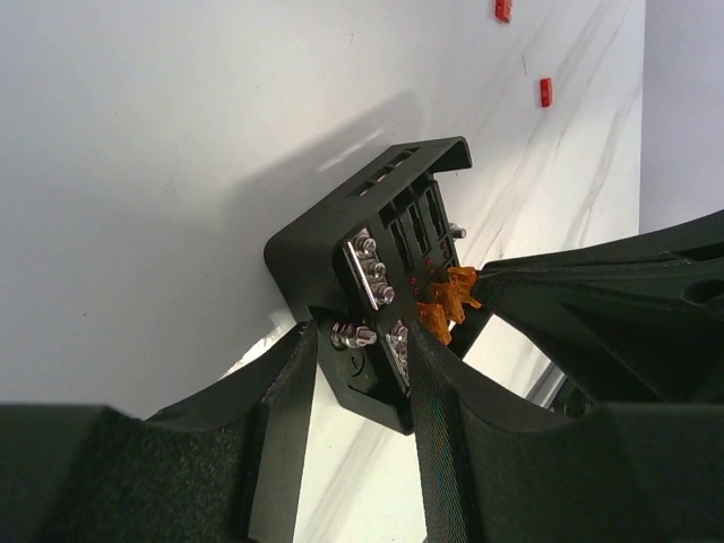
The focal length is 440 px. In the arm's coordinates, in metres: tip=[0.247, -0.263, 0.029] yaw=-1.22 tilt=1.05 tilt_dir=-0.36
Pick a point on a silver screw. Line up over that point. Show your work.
Silver screw: pixel (376, 268)
Spot straight below the gripper: (343, 326)
Gap right in the picture ≈ 0.006 m
Gap up in the picture ≈ 0.020 m
Picture right, in the arm's axes = (cos(yaw), sin(yaw)) = (cos(-1.22), sin(-1.22)) = (0.344, -0.939)
Picture up, in the arm's axes = (-sin(yaw), cos(yaw)) = (0.939, 0.344)
Move = gap right × picture right + gap up × picture up = 0.006 × (0.344, -0.939) + 0.020 × (0.939, 0.344) = (0.021, 0.001) m
New position = tip + move = (0.247, -0.263) + (0.021, 0.001) = (0.268, -0.262) m
Length of the move = √(0.021² + 0.001²) = 0.021 m
Already lined up (within 0.02 m)? 0.021 ≥ 0.02, so no
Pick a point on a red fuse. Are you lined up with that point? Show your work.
Red fuse: pixel (546, 84)
Spot straight below the gripper: (343, 326)
Gap right in the picture ≈ 0.214 m
Gap up in the picture ≈ 0.122 m
Picture right, in the arm's axes = (cos(yaw), sin(yaw)) = (cos(-1.22), sin(-1.22)) = (0.344, -0.939)
Picture up, in the arm's axes = (-sin(yaw), cos(yaw)) = (0.939, 0.344)
Move = gap right × picture right + gap up × picture up = 0.214 × (0.344, -0.939) + 0.122 × (0.939, 0.344) = (0.188, -0.159) m
New position = tip + move = (0.247, -0.263) + (0.188, -0.159) = (0.435, -0.422) m
Length of the move = √(0.188² + (-0.159)²) = 0.246 m
Lined up (within 0.02 m)? 0.246 ≥ 0.02, so no
